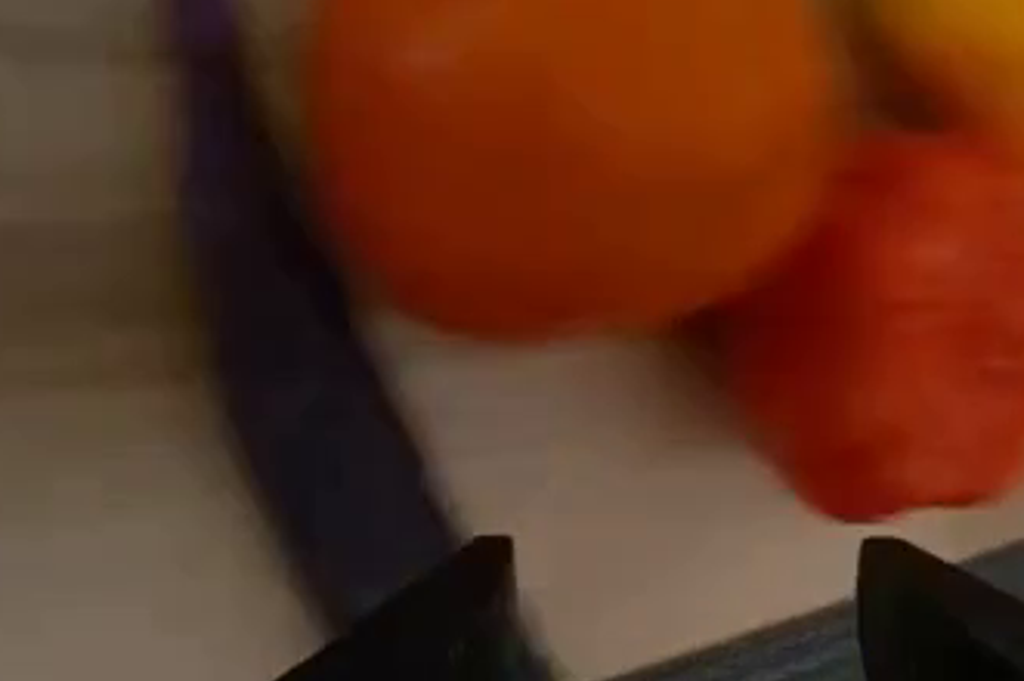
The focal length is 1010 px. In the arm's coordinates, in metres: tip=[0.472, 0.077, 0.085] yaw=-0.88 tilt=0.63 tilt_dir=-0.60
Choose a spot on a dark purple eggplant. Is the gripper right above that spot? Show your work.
Dark purple eggplant: pixel (295, 373)
Where the gripper would land: (437, 469)
Gap right in the image ≈ -0.022 m
Gap up in the image ≈ 0.018 m
Image right, in the arm's axes = (cos(yaw), sin(yaw)) = (cos(-0.88), sin(-0.88)) = (0.637, -0.771)
Image up, in the arm's axes = (-sin(yaw), cos(yaw)) = (0.771, 0.637)
Move = gap right × image right + gap up × image up = -0.022 × (0.637, -0.771) + 0.018 × (0.771, 0.637) = (0.000, 0.028) m
Target = tip + move = (0.472, 0.077) + (0.000, 0.028) = (0.472, 0.105) m
Distance to move = √(0.000² + 0.028²) = 0.028 m
Lined up (within 0.02 m)? 0.028 ≥ 0.02, so no
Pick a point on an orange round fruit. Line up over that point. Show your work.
Orange round fruit: pixel (558, 94)
Where the gripper would land: (437, 469)
Gap right in the image ≈ -0.004 m
Gap up in the image ≈ 0.054 m
Image right, in the arm's axes = (cos(yaw), sin(yaw)) = (cos(-0.88), sin(-0.88)) = (0.637, -0.771)
Image up, in the arm's axes = (-sin(yaw), cos(yaw)) = (0.771, 0.637)
Move = gap right × image right + gap up × image up = -0.004 × (0.637, -0.771) + 0.054 × (0.771, 0.637) = (0.039, 0.037) m
Target = tip + move = (0.472, 0.077) + (0.039, 0.037) = (0.511, 0.114) m
Distance to move = √(0.039² + 0.037²) = 0.054 m
Lined up to begin with (within 0.02 m)? 0.054 ≥ 0.02, so no
